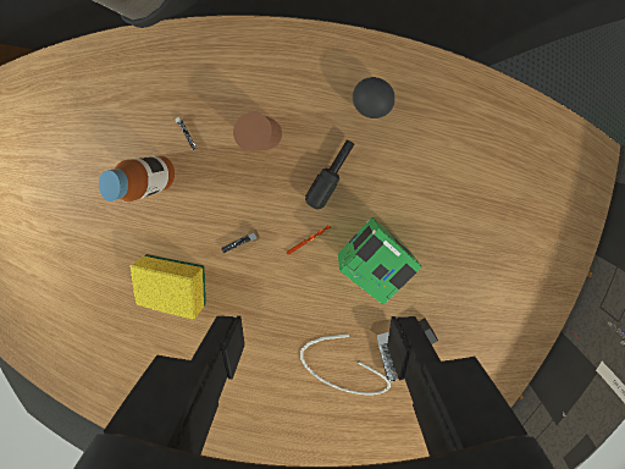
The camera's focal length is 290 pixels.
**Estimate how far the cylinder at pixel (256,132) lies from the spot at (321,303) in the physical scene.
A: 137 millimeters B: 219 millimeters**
B: 219 millimeters

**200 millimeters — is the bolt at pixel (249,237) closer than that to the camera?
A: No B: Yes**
A: No

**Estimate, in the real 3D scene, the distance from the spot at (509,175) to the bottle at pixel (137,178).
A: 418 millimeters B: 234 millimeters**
A: 418 millimeters

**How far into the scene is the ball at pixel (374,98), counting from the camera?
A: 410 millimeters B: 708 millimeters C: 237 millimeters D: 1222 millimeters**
C: 237 millimeters

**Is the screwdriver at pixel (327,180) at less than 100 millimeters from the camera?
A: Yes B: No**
B: No

